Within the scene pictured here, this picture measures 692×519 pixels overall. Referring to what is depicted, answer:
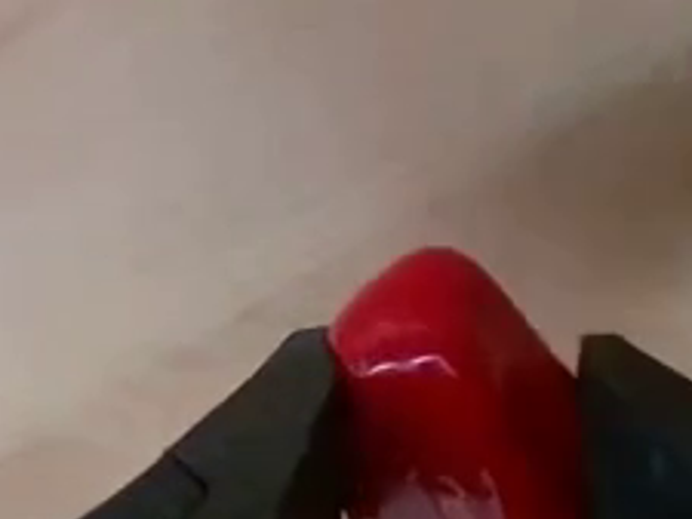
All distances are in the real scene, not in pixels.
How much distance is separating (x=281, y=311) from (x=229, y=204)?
0.063 ft

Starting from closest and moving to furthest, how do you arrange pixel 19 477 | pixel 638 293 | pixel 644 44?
pixel 644 44 < pixel 638 293 < pixel 19 477

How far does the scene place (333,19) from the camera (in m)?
0.11

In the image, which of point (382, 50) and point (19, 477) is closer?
point (382, 50)

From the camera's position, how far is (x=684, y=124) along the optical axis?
0.385 feet

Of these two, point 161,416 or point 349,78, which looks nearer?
point 349,78

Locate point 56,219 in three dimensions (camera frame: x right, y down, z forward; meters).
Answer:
(-0.038, -0.005, 0.132)

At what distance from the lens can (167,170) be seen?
0.13 meters

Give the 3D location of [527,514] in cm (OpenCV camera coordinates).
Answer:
(1.6, 2.3, 9.2)

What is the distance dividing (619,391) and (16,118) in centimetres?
7.9

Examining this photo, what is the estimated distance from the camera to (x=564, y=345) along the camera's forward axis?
0.14 metres

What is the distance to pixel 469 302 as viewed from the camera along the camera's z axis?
9.5 cm

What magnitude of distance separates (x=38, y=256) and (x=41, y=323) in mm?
13

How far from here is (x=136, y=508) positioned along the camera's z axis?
0.07 m

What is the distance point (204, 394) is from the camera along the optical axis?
15.1 centimetres

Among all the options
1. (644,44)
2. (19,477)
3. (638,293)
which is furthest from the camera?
(19,477)

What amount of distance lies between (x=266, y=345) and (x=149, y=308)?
0.02m

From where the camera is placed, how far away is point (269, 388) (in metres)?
0.09

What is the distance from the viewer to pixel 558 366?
0.10 m

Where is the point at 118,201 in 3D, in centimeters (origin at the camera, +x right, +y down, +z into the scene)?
(-3.0, -0.8, 12.9)

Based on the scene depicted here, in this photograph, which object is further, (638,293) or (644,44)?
(638,293)
